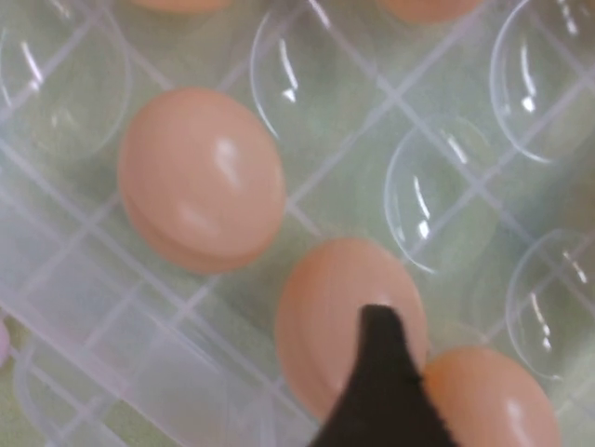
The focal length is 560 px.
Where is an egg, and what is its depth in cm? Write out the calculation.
Location: (201, 179)
Endpoints: (201, 89), (201, 272)
Apparent span = 272 - 89 = 183 px
True span ~ 4.7 cm
Depth = focal length * true span / apparent span = 560 * 4.7 / 183 = 14.4 cm
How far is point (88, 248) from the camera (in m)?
0.17
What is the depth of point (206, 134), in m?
0.14
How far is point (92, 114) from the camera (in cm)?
16.8
